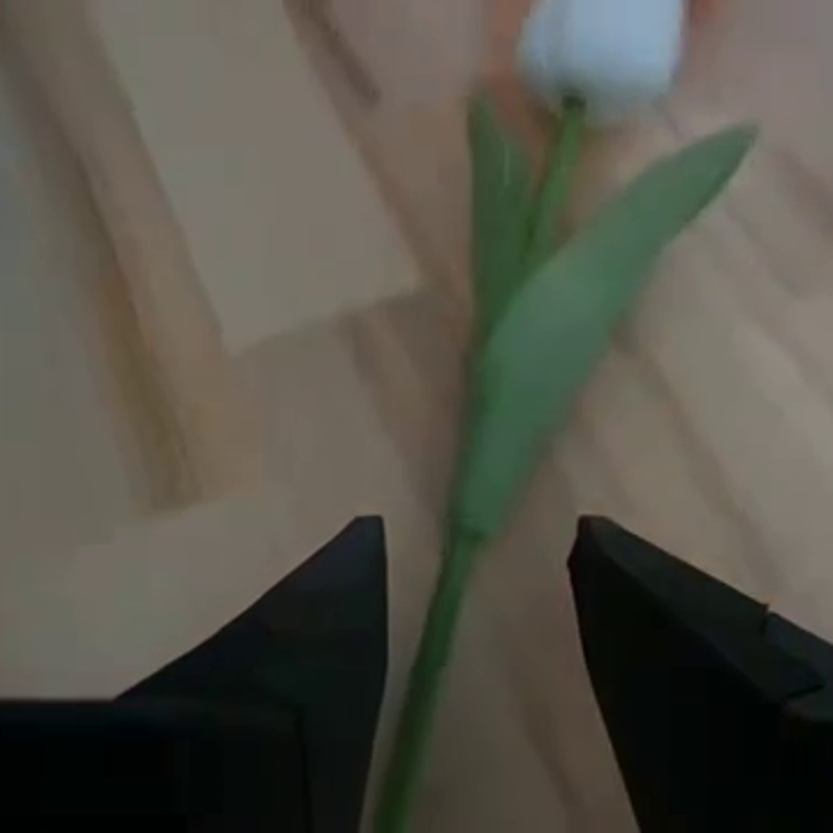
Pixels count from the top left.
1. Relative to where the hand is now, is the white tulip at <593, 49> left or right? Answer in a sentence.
To center on the white tulip at <593, 49>, the arm must translate right.
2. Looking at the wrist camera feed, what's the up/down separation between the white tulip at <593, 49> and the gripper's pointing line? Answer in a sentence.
Measured in the wrist cam image, the white tulip at <593, 49>'s vertical distance from the end effector's aim line is 7.3 centimeters up.
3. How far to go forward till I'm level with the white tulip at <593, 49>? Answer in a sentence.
Along the gripper's pointing direction, the white tulip at <593, 49> lies ahead of the fingertips by 7.6 centimeters.
